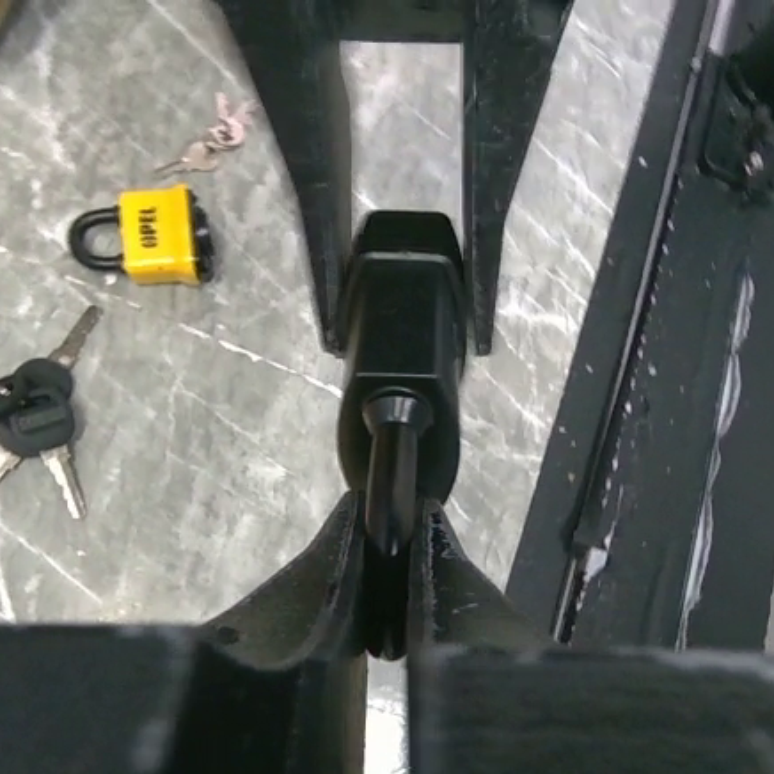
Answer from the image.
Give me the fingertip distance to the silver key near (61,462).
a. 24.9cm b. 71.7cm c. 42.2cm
a. 24.9cm
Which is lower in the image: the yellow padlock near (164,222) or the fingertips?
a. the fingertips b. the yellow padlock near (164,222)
a. the fingertips
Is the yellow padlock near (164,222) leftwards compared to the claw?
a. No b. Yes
b. Yes
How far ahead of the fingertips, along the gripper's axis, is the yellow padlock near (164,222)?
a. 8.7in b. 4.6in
a. 8.7in
